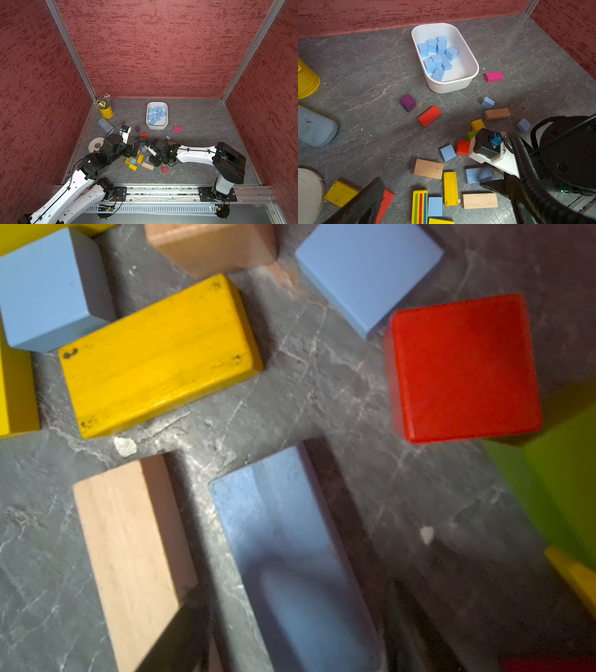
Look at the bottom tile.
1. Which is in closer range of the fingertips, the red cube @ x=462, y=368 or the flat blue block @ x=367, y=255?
red cube
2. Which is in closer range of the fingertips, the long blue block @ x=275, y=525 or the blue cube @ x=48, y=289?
long blue block
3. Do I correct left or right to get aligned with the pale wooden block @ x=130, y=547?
left
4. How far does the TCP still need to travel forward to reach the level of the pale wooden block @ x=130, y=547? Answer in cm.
1.9
